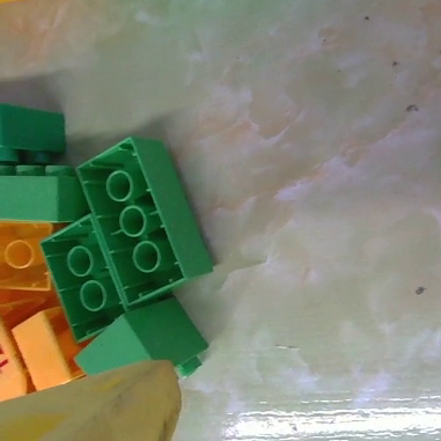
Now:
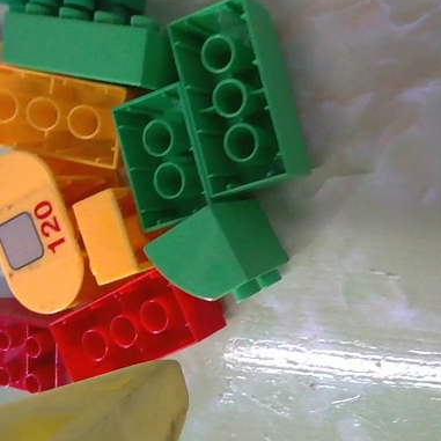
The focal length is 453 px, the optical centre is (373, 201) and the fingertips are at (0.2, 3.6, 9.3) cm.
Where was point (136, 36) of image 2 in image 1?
[49, 183]
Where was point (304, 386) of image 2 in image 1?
out of view
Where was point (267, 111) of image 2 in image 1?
[163, 229]
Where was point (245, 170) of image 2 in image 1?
[156, 277]
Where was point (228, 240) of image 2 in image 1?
[142, 342]
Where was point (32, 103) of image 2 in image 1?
out of view
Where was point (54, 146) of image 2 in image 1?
out of view
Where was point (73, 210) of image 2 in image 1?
[13, 333]
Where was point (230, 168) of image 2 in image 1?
[142, 278]
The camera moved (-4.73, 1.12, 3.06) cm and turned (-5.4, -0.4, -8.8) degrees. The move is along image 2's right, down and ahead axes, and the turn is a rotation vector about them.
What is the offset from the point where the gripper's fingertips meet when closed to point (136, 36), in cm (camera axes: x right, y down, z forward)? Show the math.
Match in image 1: (49, 183)
Lens distortion: small
Without the rotation = (49, 183) rotated by (5.4, 0.4, 8.8) degrees = (59, 91)
Disparity in x = 59 - 136 = -77 px
Pixels from centre = 59 - 373 = -314 px
Depth = (focal length * move right - pixels from centre * move ahead) / disparity = (453 * (-4.73) - (-314) * 3.06) / (-77) = (-2142.69 - (-960.84)) / (-77) = -1181.85 / (-77) = 15.3 cm
Right of the camera = (x - centre x) * depth / focal length = (136 - 373) * 15.3 / 453 = -8.0 cm
Down from the camera = (y - centre y) * depth / focal length = (36 - 201) * 15.3 / 453 = -5.6 cm
From the fingertips = (right, down, depth) - fingertips = (-8.0, -5.6, 15.3) - (0.2, 3.6, 9.3) = (-8.2, -9.2, 6.0) cm
Is that point where the fingertips would close? no
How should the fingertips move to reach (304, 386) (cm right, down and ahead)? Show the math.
Match in image 1: out of view, so can't triangulate
Depth: about 17.9 cm
Right of the camera = (x - centre x) * depth / focal length = (304 - 373) * 17.9 / 453 = -2.7 cm
Down from the camera = (y - centre y) * depth / focal length = (386 - 201) * 17.9 / 453 = 7.3 cm
From the fingertips = (right, down, depth) - fingertips = (-2.7, 7.3, 17.9) - (0.2, 3.6, 9.3) = (-2.9, 3.7, 8.6) cm
Is that point where the fingertips would close? no
